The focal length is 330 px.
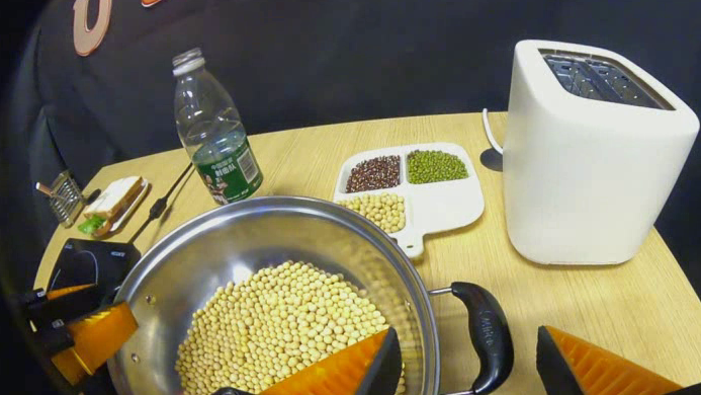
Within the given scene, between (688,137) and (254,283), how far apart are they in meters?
0.359

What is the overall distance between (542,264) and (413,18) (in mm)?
473

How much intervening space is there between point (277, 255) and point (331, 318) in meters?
0.084

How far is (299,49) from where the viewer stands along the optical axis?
0.535m

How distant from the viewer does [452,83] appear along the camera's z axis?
527 millimetres

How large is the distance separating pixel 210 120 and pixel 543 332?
0.306 m

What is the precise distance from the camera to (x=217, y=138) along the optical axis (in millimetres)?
282

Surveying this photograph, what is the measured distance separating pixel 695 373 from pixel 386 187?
358 mm

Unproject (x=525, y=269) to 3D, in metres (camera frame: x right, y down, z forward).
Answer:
(0.139, 0.069, 0.230)

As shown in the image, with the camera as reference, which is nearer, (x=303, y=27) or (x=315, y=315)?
(x=315, y=315)

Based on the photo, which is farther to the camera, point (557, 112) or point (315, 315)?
point (315, 315)

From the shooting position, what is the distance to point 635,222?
15.9cm

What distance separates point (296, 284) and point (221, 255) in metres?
0.080

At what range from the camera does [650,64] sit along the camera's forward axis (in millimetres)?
350

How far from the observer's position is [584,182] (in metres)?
0.161

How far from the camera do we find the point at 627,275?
7.33 inches

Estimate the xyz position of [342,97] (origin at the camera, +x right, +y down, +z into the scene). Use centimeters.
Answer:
(-2.5, -20.8, 58.7)

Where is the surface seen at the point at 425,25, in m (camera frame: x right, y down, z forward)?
(0.101, -0.327, 0.467)

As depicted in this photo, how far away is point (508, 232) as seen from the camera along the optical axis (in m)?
0.247

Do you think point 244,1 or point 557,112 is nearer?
point 557,112

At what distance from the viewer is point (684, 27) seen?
26.4 cm
